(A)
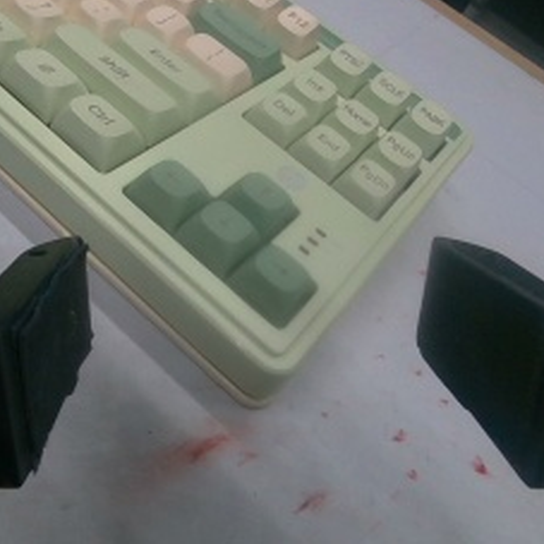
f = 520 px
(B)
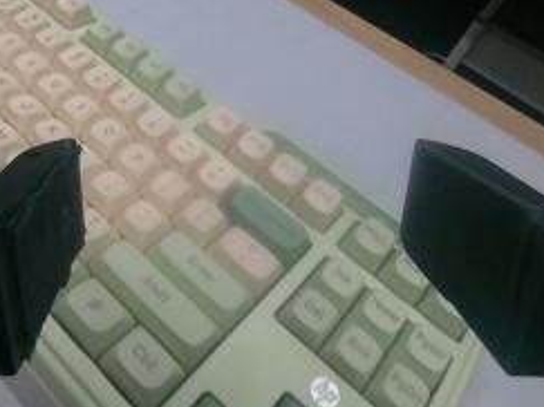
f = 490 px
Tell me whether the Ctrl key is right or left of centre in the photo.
Left
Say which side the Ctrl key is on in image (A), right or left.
Left
